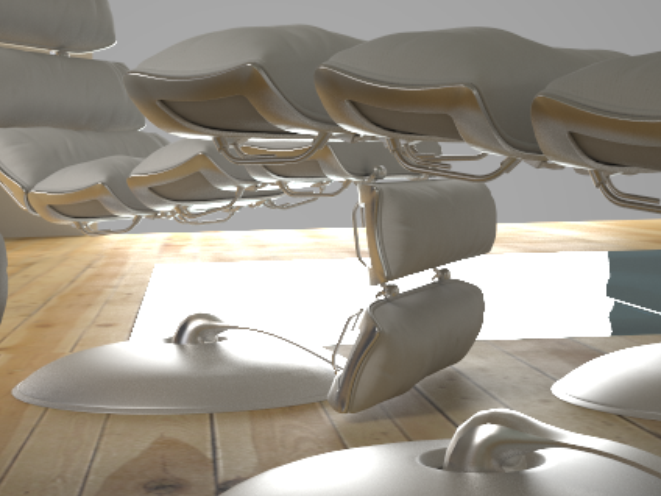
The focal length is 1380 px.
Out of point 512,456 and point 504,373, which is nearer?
point 512,456

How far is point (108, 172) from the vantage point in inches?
73.3

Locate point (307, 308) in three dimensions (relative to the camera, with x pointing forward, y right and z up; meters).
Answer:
(3.22, -0.05, -0.14)

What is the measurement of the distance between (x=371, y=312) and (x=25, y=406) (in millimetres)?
527

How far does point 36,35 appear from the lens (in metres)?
2.20

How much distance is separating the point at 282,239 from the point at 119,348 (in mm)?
4435

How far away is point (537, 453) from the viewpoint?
123cm

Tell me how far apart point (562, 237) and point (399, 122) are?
5.19 meters

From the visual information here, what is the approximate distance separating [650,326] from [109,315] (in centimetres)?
120

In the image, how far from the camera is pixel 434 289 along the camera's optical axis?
81.5 inches

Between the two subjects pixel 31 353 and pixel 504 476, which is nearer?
pixel 504 476

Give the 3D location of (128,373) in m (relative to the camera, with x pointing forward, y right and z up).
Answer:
(1.93, -0.28, -0.18)

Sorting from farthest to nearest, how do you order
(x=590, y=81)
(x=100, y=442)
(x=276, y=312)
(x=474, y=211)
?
(x=276, y=312) > (x=474, y=211) > (x=100, y=442) > (x=590, y=81)

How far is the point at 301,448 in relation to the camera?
160cm

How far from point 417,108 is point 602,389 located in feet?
3.33

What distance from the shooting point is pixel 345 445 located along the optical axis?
162 cm

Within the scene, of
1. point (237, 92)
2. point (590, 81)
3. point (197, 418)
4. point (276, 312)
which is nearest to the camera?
point (590, 81)

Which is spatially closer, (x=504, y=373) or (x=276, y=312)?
(x=504, y=373)

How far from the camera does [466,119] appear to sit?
35.8 inches

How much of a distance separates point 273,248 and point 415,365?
3.93 m

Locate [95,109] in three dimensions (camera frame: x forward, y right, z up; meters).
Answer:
(2.22, -0.38, 0.22)

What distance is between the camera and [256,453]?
5.19ft

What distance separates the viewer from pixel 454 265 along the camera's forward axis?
14.7 ft
